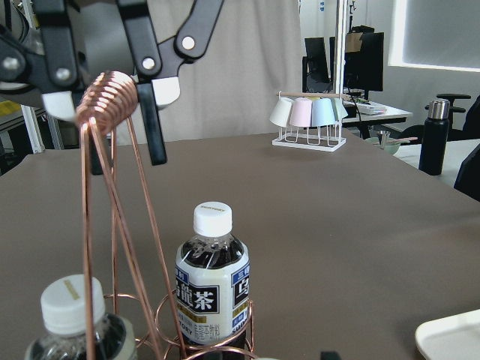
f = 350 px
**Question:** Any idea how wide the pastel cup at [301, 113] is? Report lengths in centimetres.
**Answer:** 6.1

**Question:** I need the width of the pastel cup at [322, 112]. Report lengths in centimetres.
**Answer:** 6.8

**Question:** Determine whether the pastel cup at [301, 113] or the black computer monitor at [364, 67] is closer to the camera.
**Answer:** pastel cup

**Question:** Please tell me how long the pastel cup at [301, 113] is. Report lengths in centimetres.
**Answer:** 9.1

